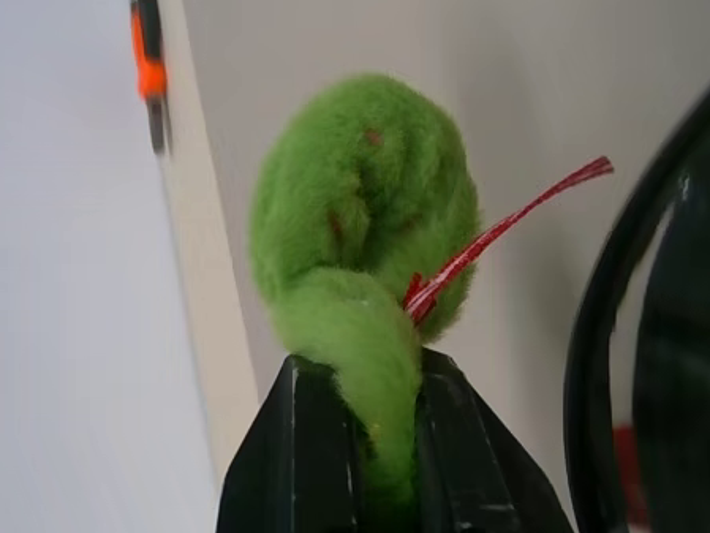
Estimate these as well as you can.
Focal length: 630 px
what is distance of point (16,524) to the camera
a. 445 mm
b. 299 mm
a.
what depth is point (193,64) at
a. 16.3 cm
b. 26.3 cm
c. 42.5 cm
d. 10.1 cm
c.
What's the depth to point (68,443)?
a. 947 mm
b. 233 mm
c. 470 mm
c.
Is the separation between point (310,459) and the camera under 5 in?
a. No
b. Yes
b.
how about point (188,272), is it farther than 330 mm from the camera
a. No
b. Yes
b.
